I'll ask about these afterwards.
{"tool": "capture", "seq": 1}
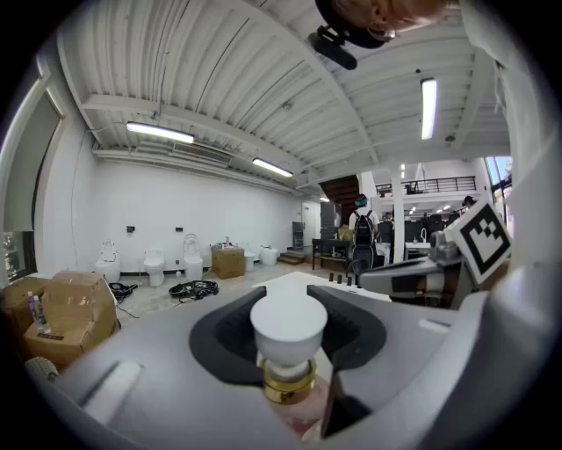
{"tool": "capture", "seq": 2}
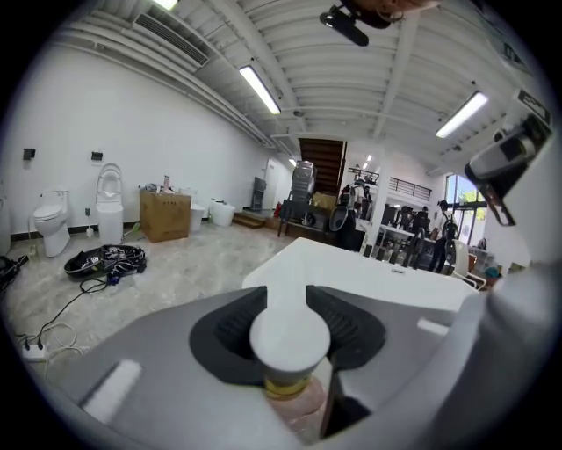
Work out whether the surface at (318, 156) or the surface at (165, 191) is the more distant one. The farther one is the surface at (318, 156).
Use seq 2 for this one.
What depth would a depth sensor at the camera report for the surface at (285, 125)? 3.03 m.
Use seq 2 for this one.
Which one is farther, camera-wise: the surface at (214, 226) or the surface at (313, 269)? The surface at (214, 226) is further.
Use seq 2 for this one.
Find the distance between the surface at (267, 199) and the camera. Around 5.25 m.
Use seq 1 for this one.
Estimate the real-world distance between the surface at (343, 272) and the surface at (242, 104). The distance is about 4.06 m.
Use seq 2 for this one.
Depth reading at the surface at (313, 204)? It's roughly 3.01 m from the lens.
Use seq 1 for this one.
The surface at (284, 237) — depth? The camera is 4.93 m from the surface at (284, 237).
